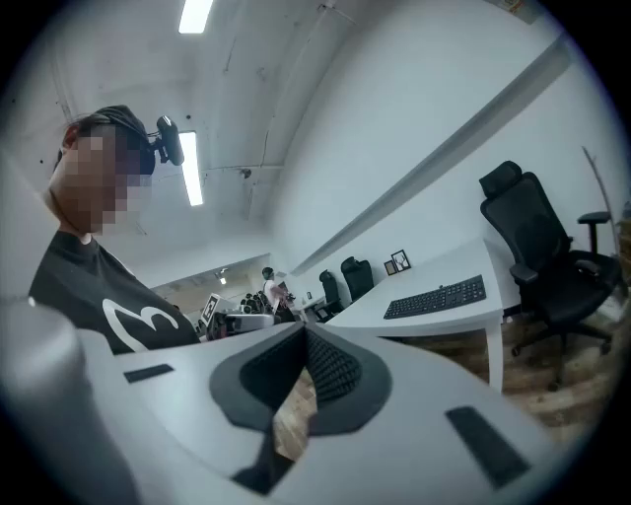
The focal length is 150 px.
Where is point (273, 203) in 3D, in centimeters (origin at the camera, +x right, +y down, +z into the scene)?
(-85.3, -98.1, 298.9)

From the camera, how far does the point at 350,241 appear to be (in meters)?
1.859

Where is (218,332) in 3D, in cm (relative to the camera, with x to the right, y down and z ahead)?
(-18.2, 15.7, 23.4)

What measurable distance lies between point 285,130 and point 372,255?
6.808ft

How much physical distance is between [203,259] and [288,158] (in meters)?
2.470

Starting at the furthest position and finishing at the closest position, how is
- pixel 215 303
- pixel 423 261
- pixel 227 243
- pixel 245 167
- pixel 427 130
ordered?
pixel 227 243, pixel 245 167, pixel 423 261, pixel 427 130, pixel 215 303

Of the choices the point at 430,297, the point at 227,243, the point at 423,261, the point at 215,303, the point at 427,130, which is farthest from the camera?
the point at 227,243

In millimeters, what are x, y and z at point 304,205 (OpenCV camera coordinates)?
(-154, -677, 2193)

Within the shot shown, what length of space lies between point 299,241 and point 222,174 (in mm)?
1702

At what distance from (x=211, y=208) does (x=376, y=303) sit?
3.159m

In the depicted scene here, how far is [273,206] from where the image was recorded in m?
3.003

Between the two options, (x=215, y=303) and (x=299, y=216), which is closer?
(x=215, y=303)

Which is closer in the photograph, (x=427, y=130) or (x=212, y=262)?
(x=427, y=130)

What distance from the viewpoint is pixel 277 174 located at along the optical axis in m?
2.477

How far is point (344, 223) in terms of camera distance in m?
1.681

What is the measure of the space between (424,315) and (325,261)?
1908 millimetres

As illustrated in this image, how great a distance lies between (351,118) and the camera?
1.207m

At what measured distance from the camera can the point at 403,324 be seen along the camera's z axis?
0.496m

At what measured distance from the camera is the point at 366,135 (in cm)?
116.3

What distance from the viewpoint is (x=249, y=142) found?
173.4cm

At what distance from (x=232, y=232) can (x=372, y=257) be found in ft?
9.385

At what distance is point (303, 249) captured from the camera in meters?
2.513
